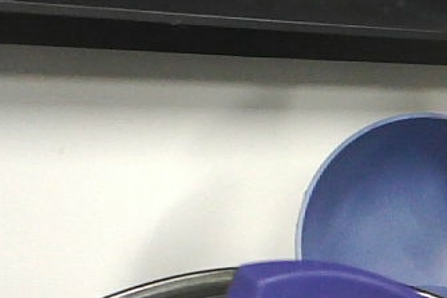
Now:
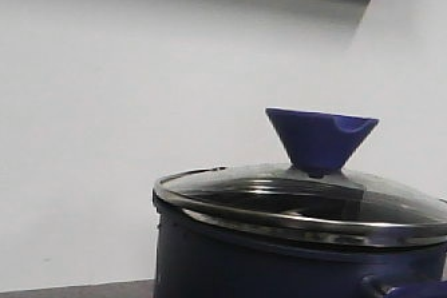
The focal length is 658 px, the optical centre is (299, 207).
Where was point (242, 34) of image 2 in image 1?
hidden
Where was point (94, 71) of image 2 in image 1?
[208, 204]
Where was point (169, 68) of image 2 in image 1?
[285, 191]
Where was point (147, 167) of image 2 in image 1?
hidden
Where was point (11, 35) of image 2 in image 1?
[124, 179]
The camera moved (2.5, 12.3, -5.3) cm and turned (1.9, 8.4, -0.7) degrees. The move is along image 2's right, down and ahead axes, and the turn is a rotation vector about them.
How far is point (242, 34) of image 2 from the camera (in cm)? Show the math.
Match in image 1: hidden, so can't triangulate
Depth by eye ≈ 59.6 cm
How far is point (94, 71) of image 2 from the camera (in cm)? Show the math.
Match in image 1: (208, 204)
Lens distortion: small
Without the rotation = (208, 204) rotated by (-1.9, -8.4, 0.7) degrees = (107, 224)
Parallax in y = 224 - 71 = 153 px
Pixels from centre = 224 - 207 = 17 px
Depth = (focal length * move down - pixels from centre * move ahead) / parallax = (658 * 12.3 - 17 * (-5.3)) / 153 = (8093.4 - (-90.1)) / 153 = 8183.5 / 153 = 53.5 cm
